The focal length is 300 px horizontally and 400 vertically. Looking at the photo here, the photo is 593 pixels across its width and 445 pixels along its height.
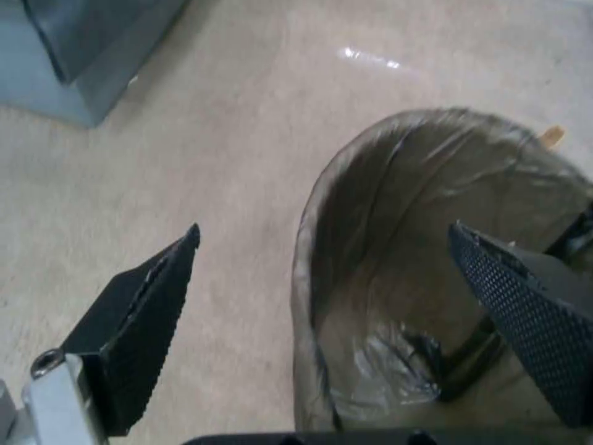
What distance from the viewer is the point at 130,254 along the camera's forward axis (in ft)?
1.43

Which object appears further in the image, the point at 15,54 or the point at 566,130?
the point at 566,130

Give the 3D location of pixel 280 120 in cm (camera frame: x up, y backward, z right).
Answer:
(15.3, -58.9, -3.1)

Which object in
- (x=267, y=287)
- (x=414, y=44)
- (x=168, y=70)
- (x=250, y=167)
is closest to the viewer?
(x=267, y=287)

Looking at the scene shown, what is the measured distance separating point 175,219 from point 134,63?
0.29m

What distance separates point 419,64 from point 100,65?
2.161 feet

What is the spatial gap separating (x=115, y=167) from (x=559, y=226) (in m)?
0.58

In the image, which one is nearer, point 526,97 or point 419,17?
point 526,97

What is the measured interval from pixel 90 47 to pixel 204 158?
0.20 m

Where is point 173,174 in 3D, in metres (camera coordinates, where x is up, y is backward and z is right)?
(0.064, -0.505, -0.203)

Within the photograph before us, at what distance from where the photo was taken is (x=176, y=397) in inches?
14.14

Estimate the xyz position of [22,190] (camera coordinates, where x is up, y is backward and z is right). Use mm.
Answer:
(42, -466, -422)

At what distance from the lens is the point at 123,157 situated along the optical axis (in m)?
0.51

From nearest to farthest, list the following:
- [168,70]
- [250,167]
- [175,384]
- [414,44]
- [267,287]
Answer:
1. [175,384]
2. [267,287]
3. [250,167]
4. [168,70]
5. [414,44]

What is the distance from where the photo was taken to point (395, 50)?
2.411ft

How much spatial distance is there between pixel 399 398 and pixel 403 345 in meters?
0.05

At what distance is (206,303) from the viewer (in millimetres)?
413

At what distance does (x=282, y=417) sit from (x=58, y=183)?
0.44 metres

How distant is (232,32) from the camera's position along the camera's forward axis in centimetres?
70.8

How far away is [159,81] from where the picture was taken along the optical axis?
60.8 centimetres

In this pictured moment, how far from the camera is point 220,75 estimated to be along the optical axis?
0.63 metres

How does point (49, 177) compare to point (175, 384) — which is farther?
point (49, 177)

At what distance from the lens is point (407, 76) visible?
69.2cm
